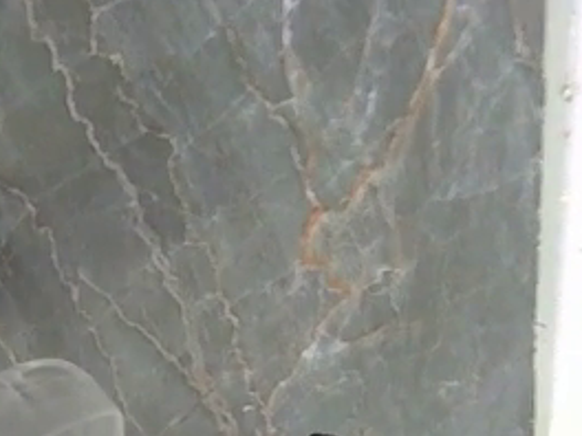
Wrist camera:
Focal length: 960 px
Prompt: For this photo, is pixel x=519, y=338 or pixel x=69, y=175 closer to the camera?
Response: Pixel x=69, y=175

Prompt: By what amount is pixel x=219, y=115 deeper than pixel x=25, y=12, in centimetres? Roughly is fine. Don't use digits.
Response: Three centimetres

Prompt: From the camera, how far is pixel x=54, y=289, in centimetres? Roughly is fine. Don't use digits.
Response: Seventeen centimetres

